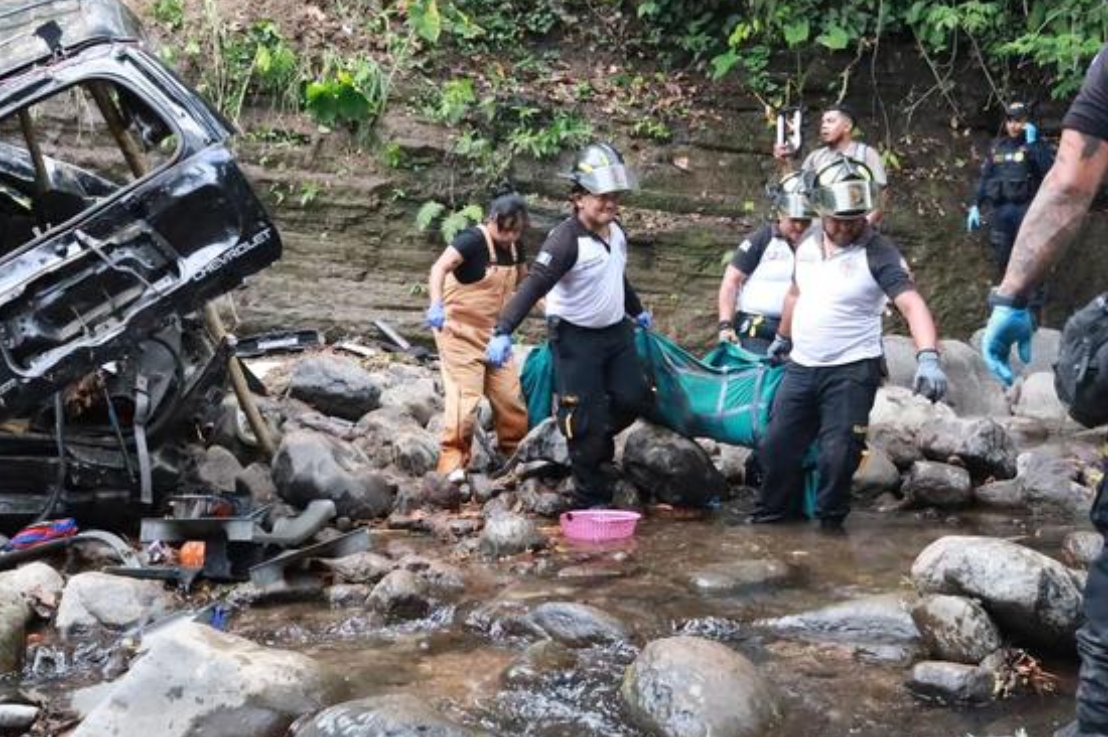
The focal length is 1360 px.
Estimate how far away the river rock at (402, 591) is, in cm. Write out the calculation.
Opposite edges: (365, 599), (430, 599)
Physical size ≈ 26.7 cm
Size in the image = 430 − 365 = 65 px
Depth = focal length × physical size / size in the image = 1360 × 26.7 / 65 = 558.6 cm
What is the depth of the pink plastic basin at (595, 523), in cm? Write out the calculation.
Opposite edges: (560, 525), (638, 525)
Physical size ≈ 38.8 cm
Size in the image = 638 − 560 = 78 px
Depth = focal length × physical size / size in the image = 1360 × 38.8 / 78 = 676.5 cm
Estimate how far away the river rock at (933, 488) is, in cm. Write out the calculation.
Opposite edges: (901, 484), (974, 490)
Physical size ≈ 39.9 cm
Size in the image = √((974 − 901)² + (490 − 484)²) = 73 px
Depth = focal length × physical size / size in the image = 1360 × 39.9 / 73 = 743.3 cm
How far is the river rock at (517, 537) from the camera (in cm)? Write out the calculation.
Opposite edges: (480, 535), (545, 535)
Physical size ≈ 31.6 cm
Size in the image = 545 − 480 = 65 px
Depth = focal length × physical size / size in the image = 1360 × 31.6 / 65 = 661.2 cm
